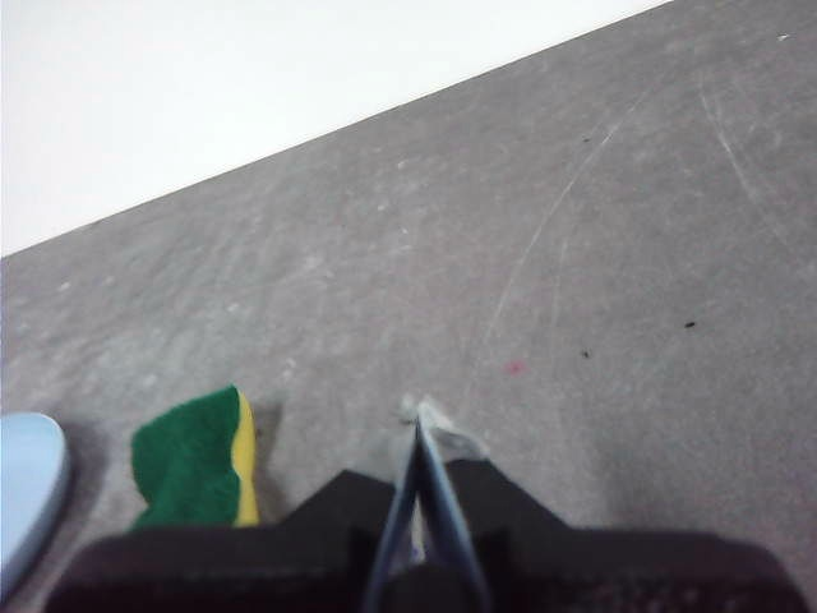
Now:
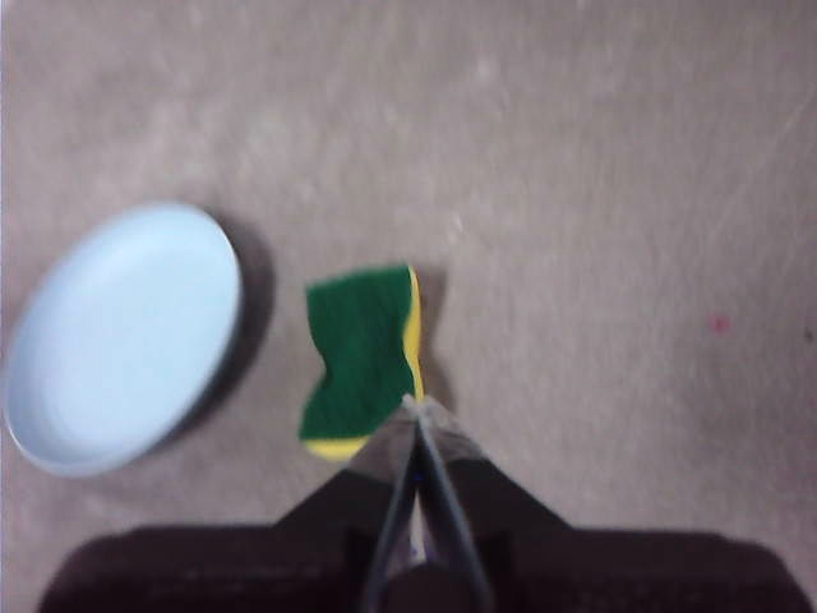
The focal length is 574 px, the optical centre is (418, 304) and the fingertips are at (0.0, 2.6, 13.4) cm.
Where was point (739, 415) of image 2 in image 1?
[549, 428]
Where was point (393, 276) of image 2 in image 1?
[221, 396]
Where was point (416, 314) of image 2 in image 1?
[247, 431]
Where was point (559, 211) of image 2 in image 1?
[377, 332]
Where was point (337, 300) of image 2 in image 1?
[161, 430]
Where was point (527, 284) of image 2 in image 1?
[355, 388]
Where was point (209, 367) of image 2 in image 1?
[23, 534]
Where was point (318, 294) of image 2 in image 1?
[144, 432]
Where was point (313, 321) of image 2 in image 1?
[135, 461]
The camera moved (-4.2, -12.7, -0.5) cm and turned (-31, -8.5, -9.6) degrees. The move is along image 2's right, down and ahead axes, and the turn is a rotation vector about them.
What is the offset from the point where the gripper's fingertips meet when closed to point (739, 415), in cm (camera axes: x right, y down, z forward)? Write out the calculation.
Match in image 1: (549, 428)
Lens distortion: small
Without the rotation = (549, 428) rotated by (31, 8.5, 9.6) degrees = (651, 138)
Shift in y = 138 − 415 = -277 px
Pixels from centre = 138 − 304 = -166 px
Depth = (focal length × move down − pixels from centre × move ahead) / shift = (574 × (-12.7) − (-166) × (-0.5)) / (-277) = (-7289.8 − 83) / (-277) = -7372.8 / (-277) = 26.6 cm
Right of the camera = (x − centre x) × depth / focal length = (739 − 418) × 26.6 / 574 = 14.9 cm
Down from the camera = (y − centre y) × depth / focal length = (415 − 304) × 26.6 / 574 = 5.1 cm
Offset = (right, down, depth) − fingertips = (14.9, 5.1, 26.6) − (0.0, 2.6, 13.4) = (14.9, 2.5, 13.2) cm
Between the fingers? no
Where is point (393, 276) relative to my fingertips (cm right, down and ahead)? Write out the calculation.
Match in image 1: (221, 396)
Lens distortion: small
Without the rotation = (221, 396) rotated by (31, 8.5, 9.6) degrees = (317, 47)
Shift in y = 47 − 276 = -229 px
Pixels from centre = 47 − 304 = -257 px
Depth = (focal length × move down − pixels from centre × move ahead) / shift = (574 × (-12.7) − (-257) × (-0.5)) / (-229) = (-7289.8 − 128.5) / (-229) = -7418.3 / (-229) = 32.4 cm
Right of the camera = (x − centre x) × depth / focal length = (393 − 418) × 32.4 / 574 = -1.4 cm
Down from the camera = (y − centre y) × depth / focal length = (276 − 304) × 32.4 / 574 = -1.6 cm
Offset = (right, down, depth) − fingertips = (-1.4, -1.6, 32.4) − (0.0, 2.6, 13.4) = (-1.4, -4.2, 19.0) cm
Between the fingers? no
